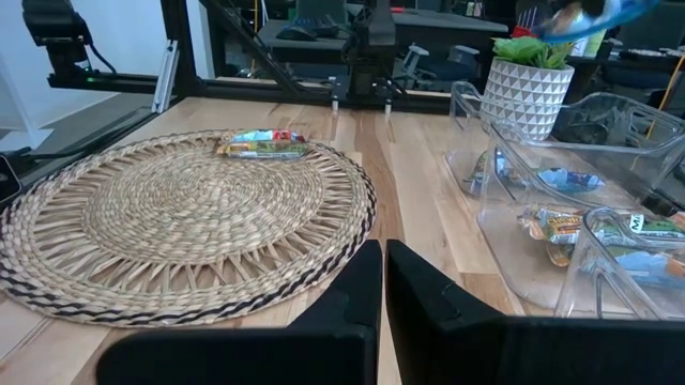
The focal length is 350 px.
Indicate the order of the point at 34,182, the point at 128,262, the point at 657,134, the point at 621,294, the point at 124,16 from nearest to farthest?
the point at 621,294 < the point at 128,262 < the point at 34,182 < the point at 657,134 < the point at 124,16

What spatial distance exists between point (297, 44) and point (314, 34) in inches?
4.15

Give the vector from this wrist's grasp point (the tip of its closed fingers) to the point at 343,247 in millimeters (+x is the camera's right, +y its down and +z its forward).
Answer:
(-11, 31, 218)

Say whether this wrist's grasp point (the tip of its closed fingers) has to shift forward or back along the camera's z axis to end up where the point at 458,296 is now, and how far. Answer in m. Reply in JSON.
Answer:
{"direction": "back", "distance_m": 0.041}

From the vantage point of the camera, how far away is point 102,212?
348 mm

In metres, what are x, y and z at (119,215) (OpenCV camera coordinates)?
(-0.223, 0.021, 0.344)

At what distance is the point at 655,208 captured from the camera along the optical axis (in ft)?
1.42

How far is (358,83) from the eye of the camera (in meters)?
0.70

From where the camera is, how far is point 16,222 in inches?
12.61

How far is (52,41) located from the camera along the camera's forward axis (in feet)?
2.25

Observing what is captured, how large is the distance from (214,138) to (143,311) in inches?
12.50

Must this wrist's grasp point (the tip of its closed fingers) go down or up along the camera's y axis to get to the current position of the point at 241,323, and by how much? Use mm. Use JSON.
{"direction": "down", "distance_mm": 75}

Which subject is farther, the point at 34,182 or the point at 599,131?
the point at 599,131

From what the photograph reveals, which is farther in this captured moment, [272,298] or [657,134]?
[657,134]

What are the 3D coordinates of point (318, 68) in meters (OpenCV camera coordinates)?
(-0.080, -0.397, 1.103)

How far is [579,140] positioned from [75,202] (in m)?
0.74

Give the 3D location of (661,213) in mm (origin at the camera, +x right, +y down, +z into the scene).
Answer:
(391, 23, 424)

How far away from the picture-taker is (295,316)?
26.1 centimetres

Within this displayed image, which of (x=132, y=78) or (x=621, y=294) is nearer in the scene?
(x=621, y=294)

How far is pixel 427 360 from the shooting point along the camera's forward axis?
0.208ft

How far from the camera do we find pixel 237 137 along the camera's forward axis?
48.2 cm

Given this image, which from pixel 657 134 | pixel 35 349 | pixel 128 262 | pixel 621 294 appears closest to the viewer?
pixel 621 294

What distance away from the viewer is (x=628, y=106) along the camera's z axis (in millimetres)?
505

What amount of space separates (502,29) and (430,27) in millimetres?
232

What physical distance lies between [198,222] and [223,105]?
16.37 inches

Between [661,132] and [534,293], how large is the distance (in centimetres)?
32.8

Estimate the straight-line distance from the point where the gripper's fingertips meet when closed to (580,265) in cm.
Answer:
18.5
